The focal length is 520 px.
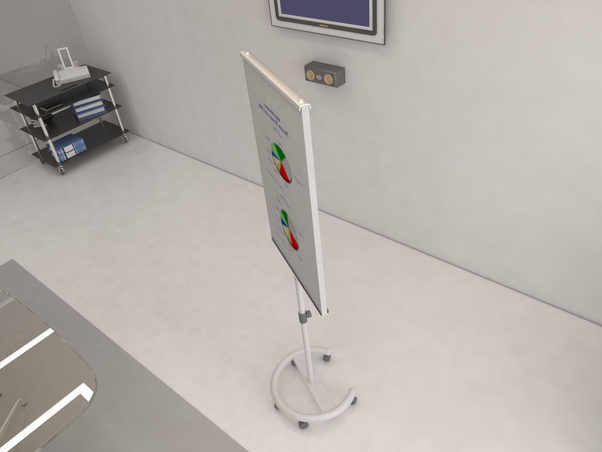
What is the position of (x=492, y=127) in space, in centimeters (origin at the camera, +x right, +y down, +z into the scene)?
(121, -62, 328)

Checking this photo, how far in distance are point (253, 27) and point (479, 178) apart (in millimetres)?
2133

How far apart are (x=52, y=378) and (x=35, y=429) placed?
11.5 inches

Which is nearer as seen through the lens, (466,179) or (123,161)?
(466,179)

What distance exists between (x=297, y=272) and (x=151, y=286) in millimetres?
2028

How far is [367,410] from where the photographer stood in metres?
3.18

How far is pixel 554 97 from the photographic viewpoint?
293 centimetres

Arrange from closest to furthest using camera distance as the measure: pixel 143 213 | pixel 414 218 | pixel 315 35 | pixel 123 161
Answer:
pixel 315 35 → pixel 414 218 → pixel 143 213 → pixel 123 161

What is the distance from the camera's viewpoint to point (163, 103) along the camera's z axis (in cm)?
568

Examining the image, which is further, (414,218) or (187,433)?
(414,218)

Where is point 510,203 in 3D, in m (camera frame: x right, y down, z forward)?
(1.40, -0.15, 3.48)

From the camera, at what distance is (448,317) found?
3695 millimetres

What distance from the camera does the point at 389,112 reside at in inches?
147

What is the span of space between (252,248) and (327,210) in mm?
795

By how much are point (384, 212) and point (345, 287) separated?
0.74 metres

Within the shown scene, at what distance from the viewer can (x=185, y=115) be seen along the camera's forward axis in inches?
217

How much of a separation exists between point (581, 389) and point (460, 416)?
0.77 metres

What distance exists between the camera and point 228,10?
426cm

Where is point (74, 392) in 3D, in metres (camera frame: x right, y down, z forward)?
(-1.13, 0.83, 2.60)

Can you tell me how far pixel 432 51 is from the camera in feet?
10.7

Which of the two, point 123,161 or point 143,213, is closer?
point 143,213

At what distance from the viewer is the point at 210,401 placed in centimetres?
333

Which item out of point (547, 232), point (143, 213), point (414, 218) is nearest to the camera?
point (547, 232)
